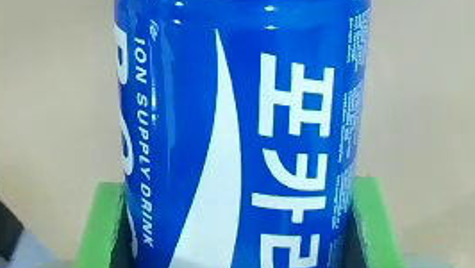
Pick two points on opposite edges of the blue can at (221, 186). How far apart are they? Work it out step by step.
Real size ≈ 4.4 cm
Edges: (123, 186), (352, 188)
Size in the image = √((352 − 123)² + (188 − 186)²) = 229 px
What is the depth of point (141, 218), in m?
0.123
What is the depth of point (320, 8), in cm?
10.5
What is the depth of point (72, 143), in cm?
46.0
